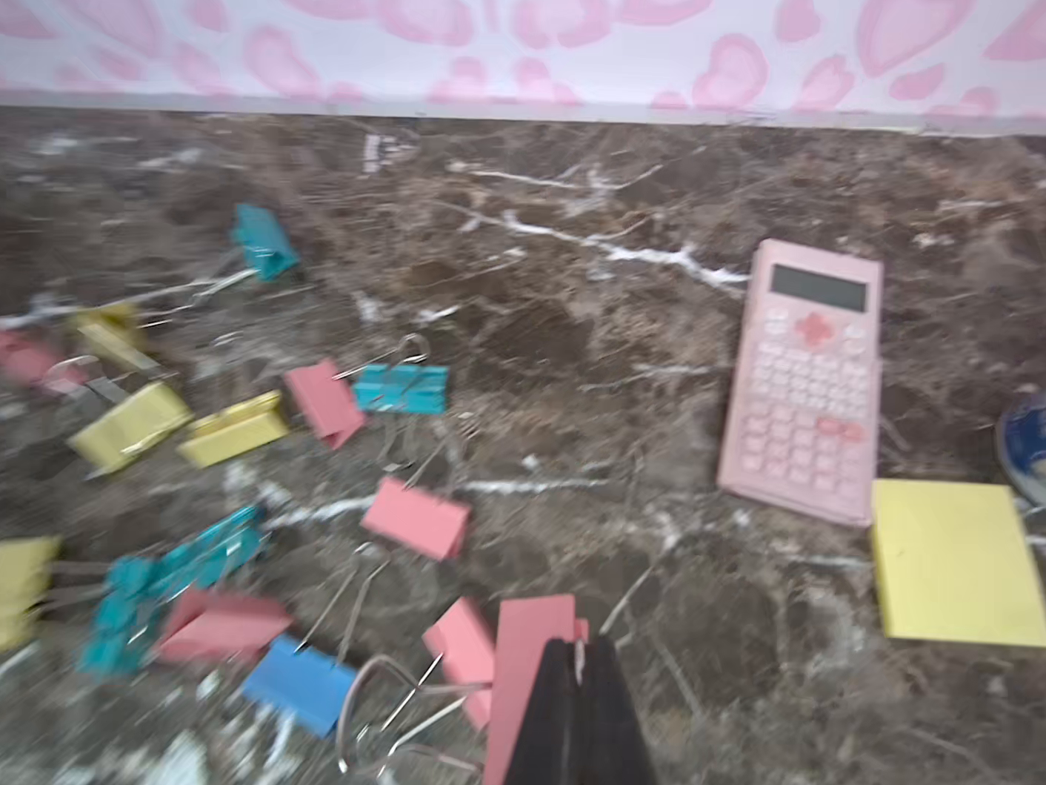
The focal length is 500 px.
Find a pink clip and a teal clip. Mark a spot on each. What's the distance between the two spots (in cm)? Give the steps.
Pink clip: at (325, 399), depth: about 30.3 cm
Teal clip: at (271, 257), depth: about 34.7 cm
Gap in the image plane: about 10.9 cm
Depth gap = 34.7 - 30.3 = 4.4 cm
Distance = sqrt(gap in the image plane^2 + depth gap^2) = sqrt(10.9^2 + 4.4^2) = 11.8 cm
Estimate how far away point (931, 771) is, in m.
0.24
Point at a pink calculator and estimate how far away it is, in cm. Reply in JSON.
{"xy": [799, 433], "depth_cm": 28.3}
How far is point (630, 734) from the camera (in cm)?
7.0
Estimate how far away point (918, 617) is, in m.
0.26
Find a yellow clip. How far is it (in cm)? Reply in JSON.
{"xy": [246, 424], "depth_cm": 29.5}
